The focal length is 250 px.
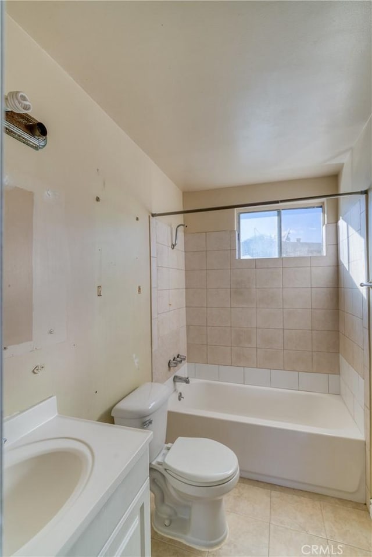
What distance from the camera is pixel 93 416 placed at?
133 centimetres

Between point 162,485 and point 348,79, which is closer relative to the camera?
point 348,79

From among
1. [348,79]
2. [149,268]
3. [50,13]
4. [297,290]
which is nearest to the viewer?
[50,13]

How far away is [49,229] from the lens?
1.09m

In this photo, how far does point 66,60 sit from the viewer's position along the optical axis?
1.14 m

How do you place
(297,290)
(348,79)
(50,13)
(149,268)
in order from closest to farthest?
(50,13) → (348,79) → (149,268) → (297,290)

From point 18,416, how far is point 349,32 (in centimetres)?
197

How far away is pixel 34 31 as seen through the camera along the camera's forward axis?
1.01 metres

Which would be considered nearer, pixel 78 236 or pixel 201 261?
pixel 78 236

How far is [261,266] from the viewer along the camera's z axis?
2.62 m

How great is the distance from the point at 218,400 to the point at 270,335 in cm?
86

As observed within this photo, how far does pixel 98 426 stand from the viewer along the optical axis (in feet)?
3.33

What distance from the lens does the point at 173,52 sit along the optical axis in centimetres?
110

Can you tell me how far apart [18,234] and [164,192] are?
159cm

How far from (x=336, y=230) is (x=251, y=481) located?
7.33ft

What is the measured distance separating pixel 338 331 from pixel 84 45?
2.73 m

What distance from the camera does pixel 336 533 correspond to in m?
1.46

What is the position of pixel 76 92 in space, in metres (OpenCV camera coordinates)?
(-0.55, -0.93, 1.28)

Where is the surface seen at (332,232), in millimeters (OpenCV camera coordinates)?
(1396, -434, 2424)

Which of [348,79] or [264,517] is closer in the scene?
[348,79]

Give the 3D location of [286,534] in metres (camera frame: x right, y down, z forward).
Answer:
(0.58, 1.46, 1.46)

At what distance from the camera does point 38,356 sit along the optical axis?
1.03 metres

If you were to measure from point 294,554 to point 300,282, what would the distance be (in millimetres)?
1914
